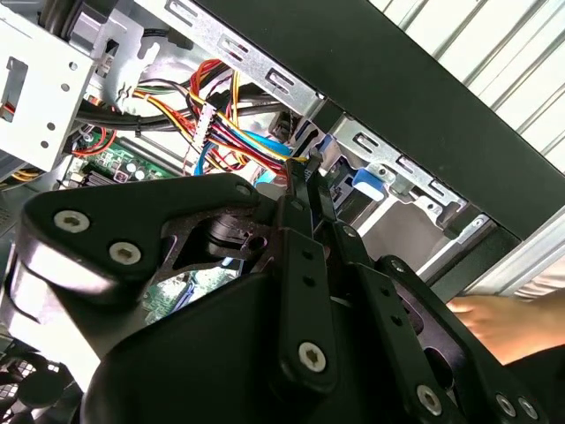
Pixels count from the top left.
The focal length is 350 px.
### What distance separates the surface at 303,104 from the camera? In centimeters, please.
~15 cm

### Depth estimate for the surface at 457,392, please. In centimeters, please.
~9 cm

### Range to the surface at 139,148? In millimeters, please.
~318 mm

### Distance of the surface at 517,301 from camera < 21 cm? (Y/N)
N

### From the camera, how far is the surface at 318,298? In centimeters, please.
~8 cm

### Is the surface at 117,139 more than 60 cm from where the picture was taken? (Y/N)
N

